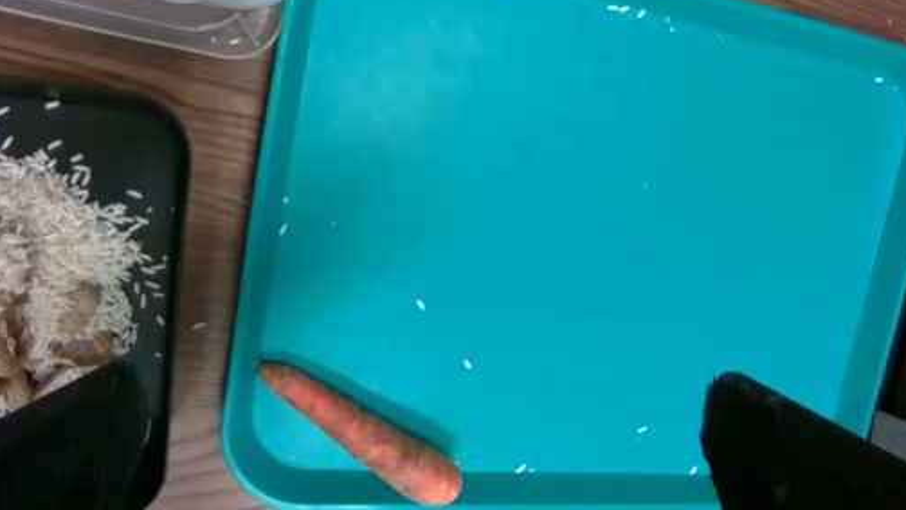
Q1. If an object sitting exactly at the photo's centre swapped places with the teal tray at (598, 168), which way would that object move, left or right?
a: right
b: left
A1. a

Q2. Hit the teal tray at (598, 168) from its left side, as seen in the image: would it move toward the picture's middle?
a: no
b: yes
A2. a

